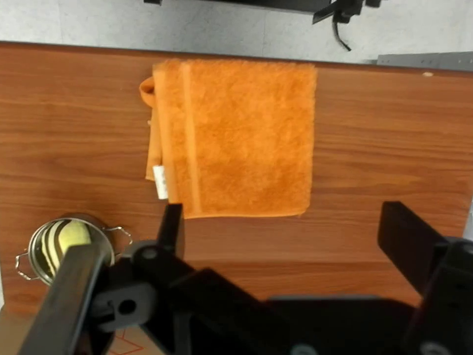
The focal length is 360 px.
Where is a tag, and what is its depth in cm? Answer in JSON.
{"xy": [158, 169], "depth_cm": 40.7}
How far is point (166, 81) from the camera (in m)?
0.364
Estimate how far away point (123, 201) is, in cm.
43.6
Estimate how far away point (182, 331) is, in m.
0.097
